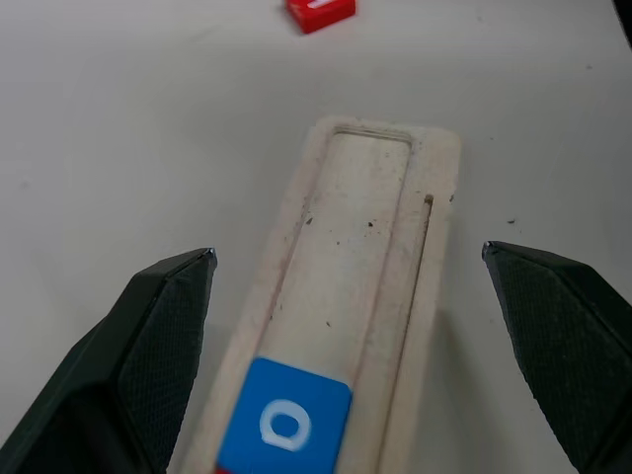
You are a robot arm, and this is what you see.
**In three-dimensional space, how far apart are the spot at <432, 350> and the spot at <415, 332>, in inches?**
0.3 inches

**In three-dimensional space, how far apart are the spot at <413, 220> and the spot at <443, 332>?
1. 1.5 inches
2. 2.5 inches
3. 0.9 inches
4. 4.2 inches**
1

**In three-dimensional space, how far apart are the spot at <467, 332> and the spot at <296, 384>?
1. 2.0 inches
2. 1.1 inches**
1

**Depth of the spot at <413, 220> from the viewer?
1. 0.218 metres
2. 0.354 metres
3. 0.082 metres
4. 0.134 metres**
4

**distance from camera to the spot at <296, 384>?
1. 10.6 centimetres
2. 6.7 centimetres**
1

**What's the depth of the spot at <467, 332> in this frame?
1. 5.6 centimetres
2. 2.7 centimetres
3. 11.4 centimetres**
3

